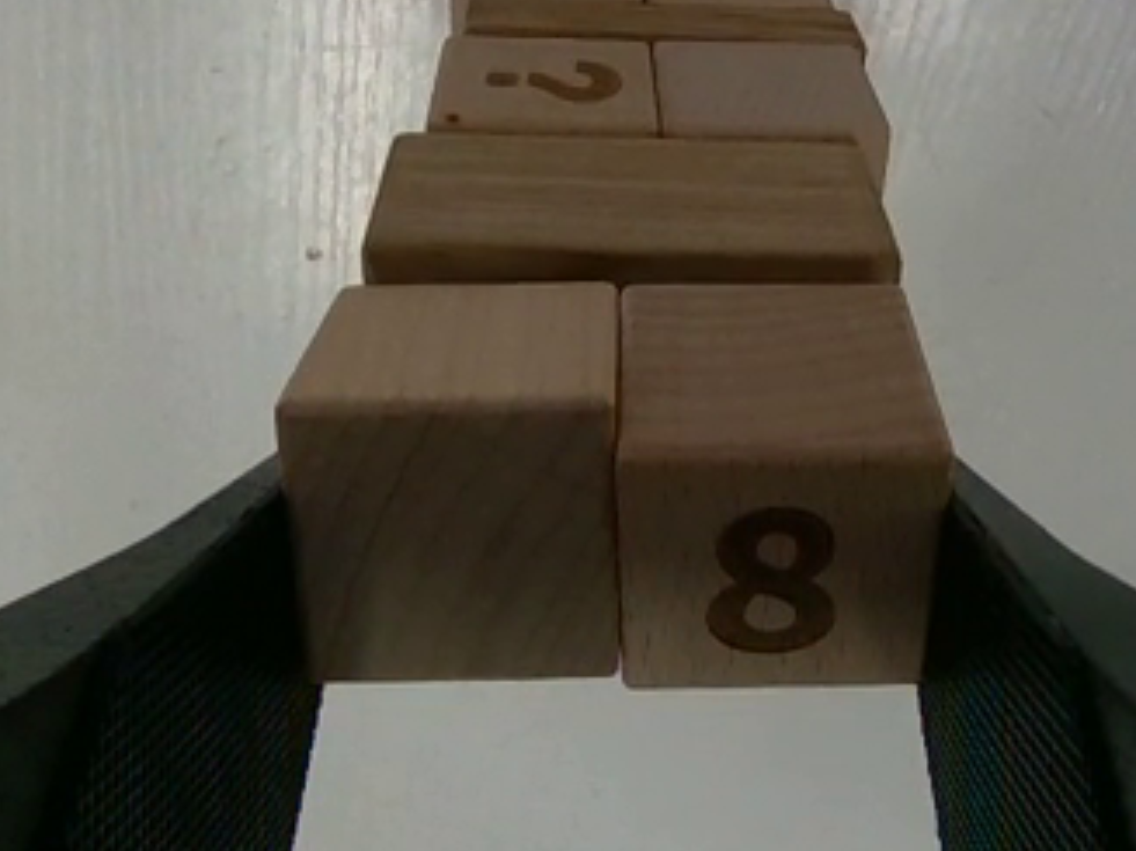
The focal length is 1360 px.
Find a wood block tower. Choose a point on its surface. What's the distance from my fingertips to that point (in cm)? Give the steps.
Where the fingertips would meet: pixel (625, 458), depth: about 14.9 cm
Wood block tower: pixel (620, 408), depth: about 12.7 cm
Forward = object depth - fingertip depth = 12.7 - 14.9 = -2.2 cm
Right of the fingertips: about 0.0 cm
Down from the fingertips: about -0.7 cm
Straight-line distance = sqrt(forward^2 + right^2 + down^2) = sqrt((-2.2)^2 + 0.0^2 + (-0.7)^2) = 2.3 cm
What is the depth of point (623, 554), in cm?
12.8
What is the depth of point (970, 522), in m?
0.117
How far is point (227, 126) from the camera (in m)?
0.249
